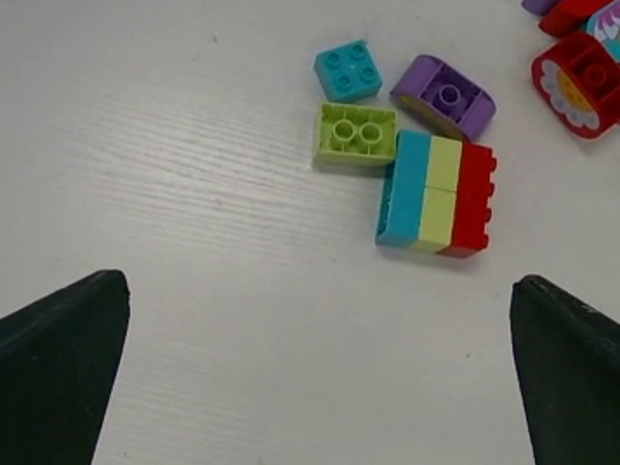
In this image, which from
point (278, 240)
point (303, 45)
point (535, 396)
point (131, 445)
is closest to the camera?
point (535, 396)

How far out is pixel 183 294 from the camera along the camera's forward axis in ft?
1.286

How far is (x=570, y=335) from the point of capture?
0.351 ft

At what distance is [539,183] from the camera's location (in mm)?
429

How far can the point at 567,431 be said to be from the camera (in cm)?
11.0

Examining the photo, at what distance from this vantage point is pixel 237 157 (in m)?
0.411

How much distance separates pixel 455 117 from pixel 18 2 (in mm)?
278

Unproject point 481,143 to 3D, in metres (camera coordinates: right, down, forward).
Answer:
(0.110, -0.057, 0.430)

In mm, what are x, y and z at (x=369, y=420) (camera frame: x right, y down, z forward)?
(34, 107, 389)

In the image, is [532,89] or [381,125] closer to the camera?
[381,125]

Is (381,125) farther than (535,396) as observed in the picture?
Yes

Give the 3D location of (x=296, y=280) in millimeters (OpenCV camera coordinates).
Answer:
(-8, 28, 400)

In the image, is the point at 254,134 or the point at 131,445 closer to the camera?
the point at 131,445

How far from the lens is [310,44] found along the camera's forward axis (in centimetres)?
43.1

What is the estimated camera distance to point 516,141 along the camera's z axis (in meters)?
0.432

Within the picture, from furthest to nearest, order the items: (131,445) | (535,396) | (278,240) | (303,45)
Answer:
(303,45) > (278,240) > (131,445) > (535,396)

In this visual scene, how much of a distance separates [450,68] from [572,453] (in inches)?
13.35

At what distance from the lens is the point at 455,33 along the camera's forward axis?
44.3cm

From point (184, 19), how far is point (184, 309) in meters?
0.181

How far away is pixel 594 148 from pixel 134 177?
0.963 feet

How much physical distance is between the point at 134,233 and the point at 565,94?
27.4cm

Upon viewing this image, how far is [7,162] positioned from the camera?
1.302ft

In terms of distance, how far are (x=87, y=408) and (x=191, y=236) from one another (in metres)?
0.271
